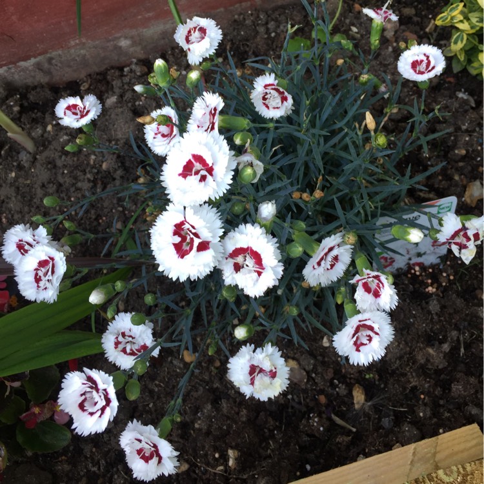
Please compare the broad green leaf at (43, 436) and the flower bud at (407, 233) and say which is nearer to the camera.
The flower bud

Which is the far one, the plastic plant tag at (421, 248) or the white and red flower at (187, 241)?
The plastic plant tag

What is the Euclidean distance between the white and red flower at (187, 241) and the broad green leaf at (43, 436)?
Approx. 0.205m

